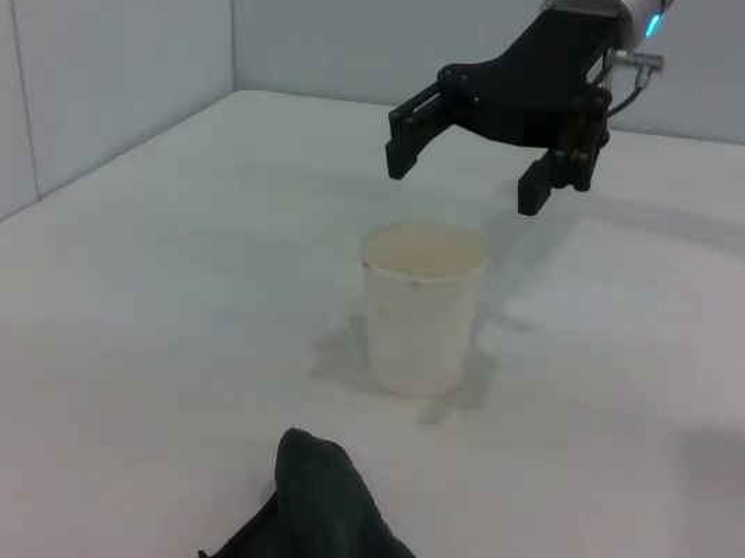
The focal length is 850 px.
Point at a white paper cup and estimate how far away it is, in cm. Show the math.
Pixel: (422, 266)
Edges: (424, 221), (424, 397)
Apparent size = 397 - 221 = 176 px
Physical size ≈ 9.7 cm
Distance from the camera = focal length × physical size / apparent size = 850 × 9.7 / 176 = 46.8 cm
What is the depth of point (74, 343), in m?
0.514
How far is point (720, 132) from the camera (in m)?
0.862
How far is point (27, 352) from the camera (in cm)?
50.4
